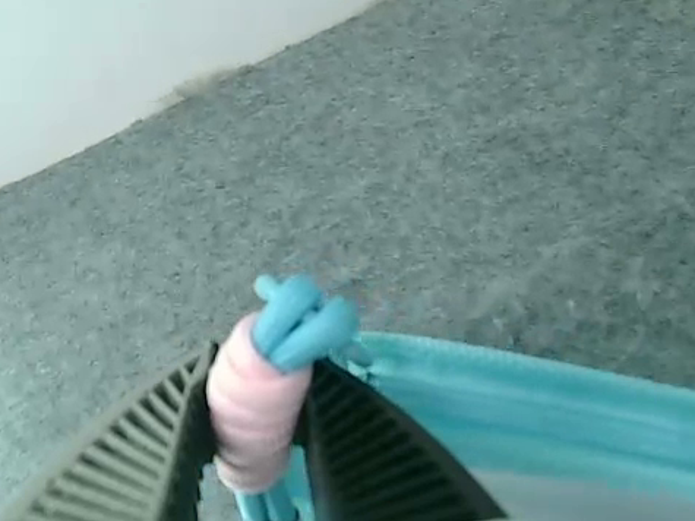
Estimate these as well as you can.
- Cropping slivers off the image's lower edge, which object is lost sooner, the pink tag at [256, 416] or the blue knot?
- The pink tag
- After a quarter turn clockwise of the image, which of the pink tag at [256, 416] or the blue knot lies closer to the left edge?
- The pink tag
